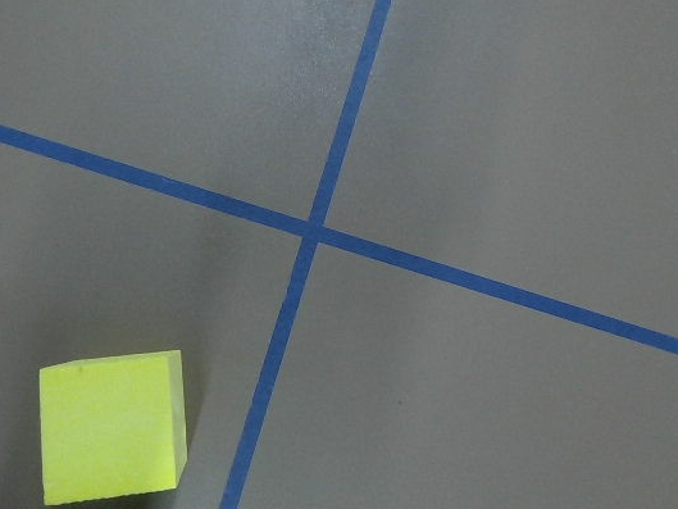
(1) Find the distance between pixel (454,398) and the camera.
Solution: Relative to the camera, pixel (454,398) sits at a depth of 367 mm.
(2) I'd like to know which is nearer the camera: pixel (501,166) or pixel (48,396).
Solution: Of pixel (48,396) and pixel (501,166), the one nearer the lens is pixel (48,396).
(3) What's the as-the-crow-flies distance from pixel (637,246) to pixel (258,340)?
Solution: Pixel (637,246) and pixel (258,340) are 255 mm apart.
